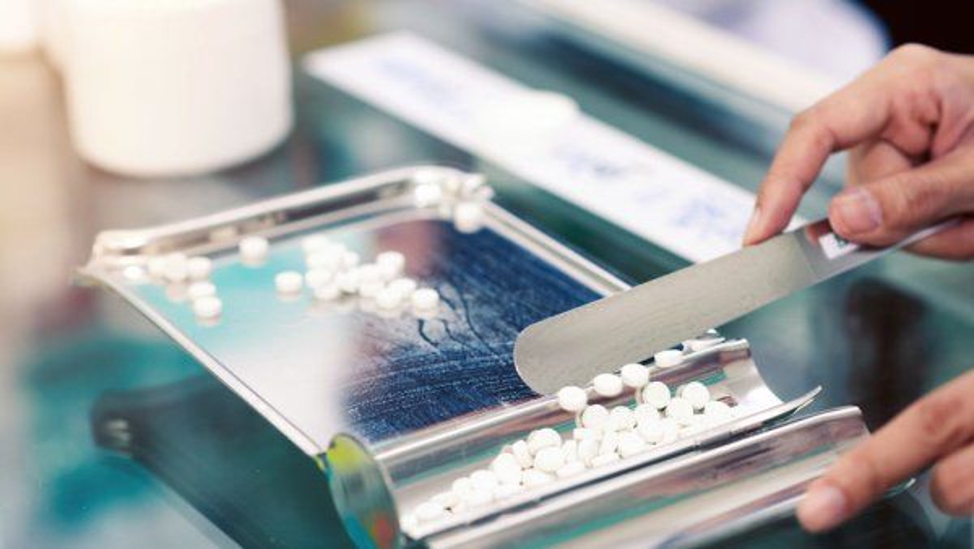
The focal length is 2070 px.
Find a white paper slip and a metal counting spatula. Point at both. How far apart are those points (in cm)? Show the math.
White paper slip: at (543, 140), depth ≈ 81.0 cm
Metal counting spatula: at (684, 304), depth ≈ 62.0 cm
Gap across the image ≈ 7.2 cm
Depth gap = 81.0 − 62.0 = 19.0 cm
Total distance = √(gap across the image² + depth gap²) = √(7.2² + 19.0²) = 20.3 cm
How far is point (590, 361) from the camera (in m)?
0.607
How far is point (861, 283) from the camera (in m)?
0.696
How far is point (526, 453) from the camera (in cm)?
57.9
